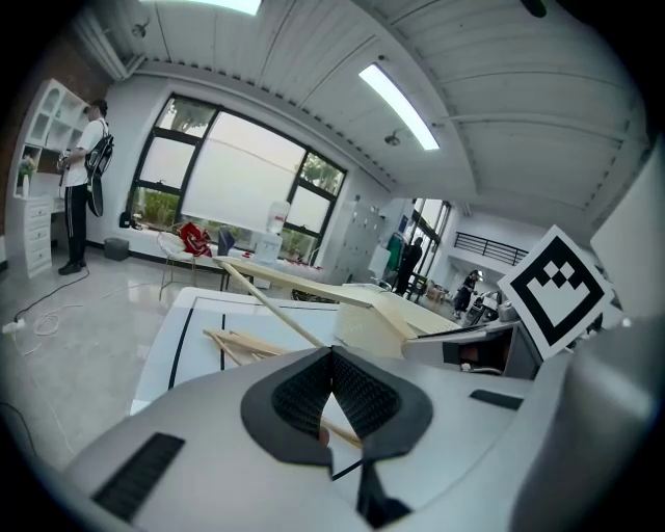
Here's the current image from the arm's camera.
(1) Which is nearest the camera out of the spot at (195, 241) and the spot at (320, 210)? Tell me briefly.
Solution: The closer one is the spot at (195, 241).
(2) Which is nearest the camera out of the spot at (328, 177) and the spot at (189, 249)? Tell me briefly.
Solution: The closer one is the spot at (189, 249).
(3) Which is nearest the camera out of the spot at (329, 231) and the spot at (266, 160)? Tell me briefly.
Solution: The closer one is the spot at (266, 160).
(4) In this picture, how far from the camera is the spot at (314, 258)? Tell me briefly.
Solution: I'd estimate 332 cm.
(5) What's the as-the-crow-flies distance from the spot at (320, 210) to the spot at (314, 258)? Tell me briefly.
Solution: roughly 101 cm
